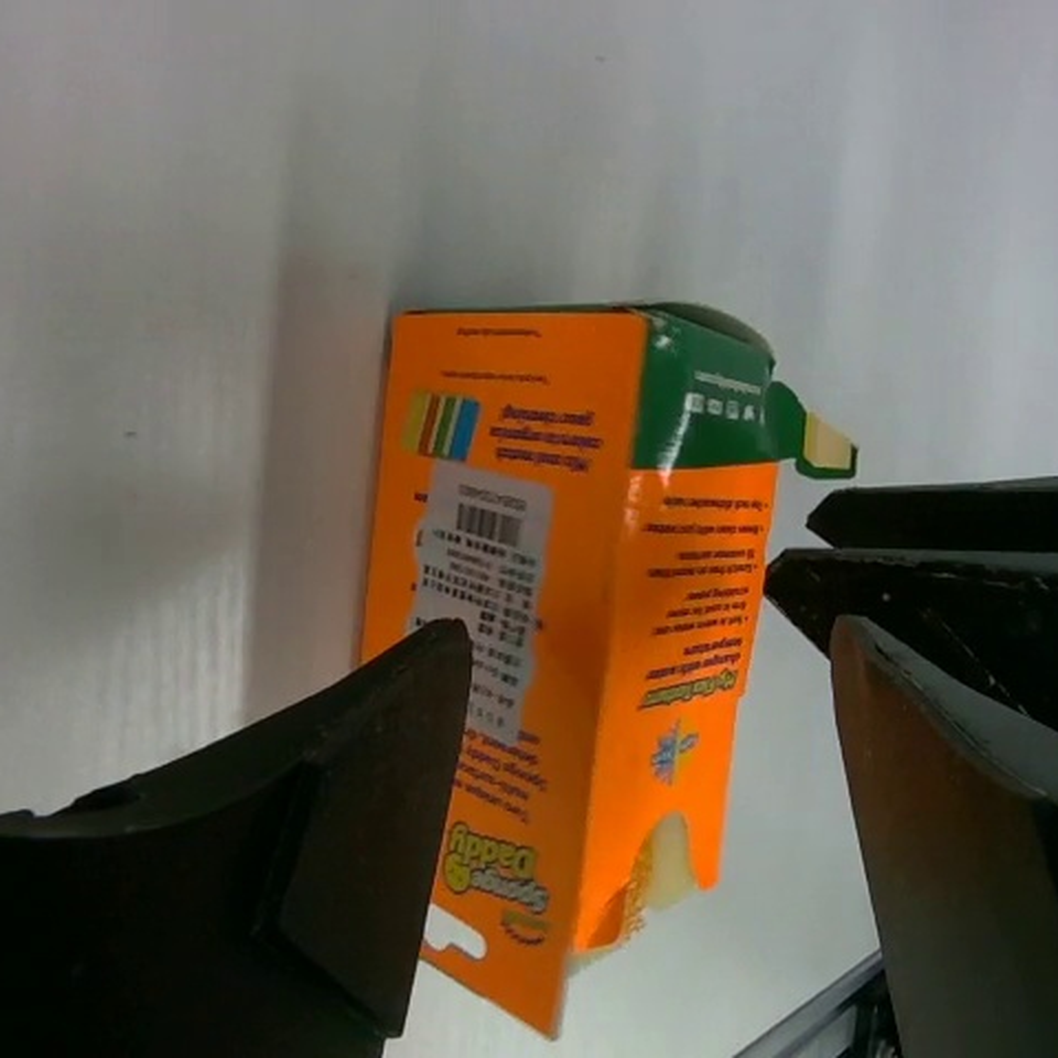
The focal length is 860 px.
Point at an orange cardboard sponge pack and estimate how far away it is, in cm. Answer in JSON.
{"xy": [578, 457], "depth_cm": 15.4}
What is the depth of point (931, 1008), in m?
0.098
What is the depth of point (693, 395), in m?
0.154
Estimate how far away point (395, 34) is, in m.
0.179
